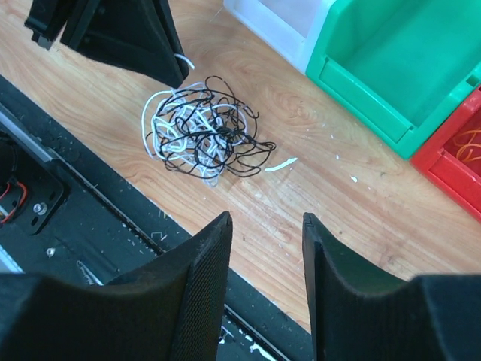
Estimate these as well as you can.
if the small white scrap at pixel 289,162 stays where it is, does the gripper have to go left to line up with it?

No

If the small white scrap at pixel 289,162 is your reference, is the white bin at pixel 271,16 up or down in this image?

Up

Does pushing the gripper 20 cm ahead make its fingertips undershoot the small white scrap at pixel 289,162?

No

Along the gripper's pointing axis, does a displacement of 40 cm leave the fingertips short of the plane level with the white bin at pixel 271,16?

No

